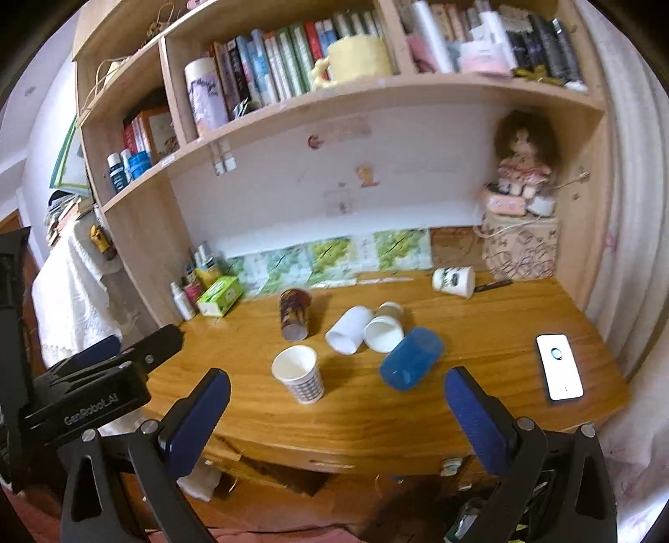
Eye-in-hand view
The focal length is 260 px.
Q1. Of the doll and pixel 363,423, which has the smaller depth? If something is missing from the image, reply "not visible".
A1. pixel 363,423

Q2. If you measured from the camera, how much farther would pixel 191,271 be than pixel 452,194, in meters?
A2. 0.116

